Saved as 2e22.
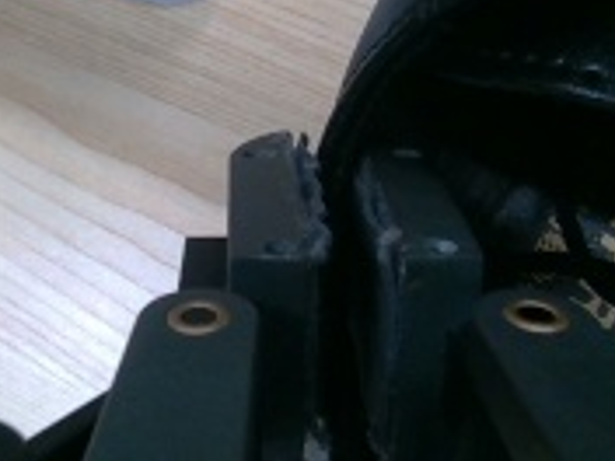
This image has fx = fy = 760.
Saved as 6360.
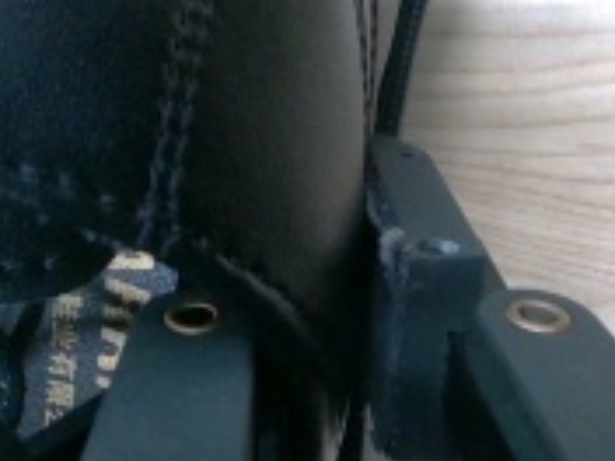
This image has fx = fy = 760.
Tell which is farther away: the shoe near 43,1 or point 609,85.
Point 609,85.
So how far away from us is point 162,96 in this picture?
6.7 cm.
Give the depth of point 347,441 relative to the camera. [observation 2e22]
9.1 cm.
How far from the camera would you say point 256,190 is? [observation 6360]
7.5 cm.
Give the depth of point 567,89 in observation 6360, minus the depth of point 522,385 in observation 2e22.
9.2 cm.
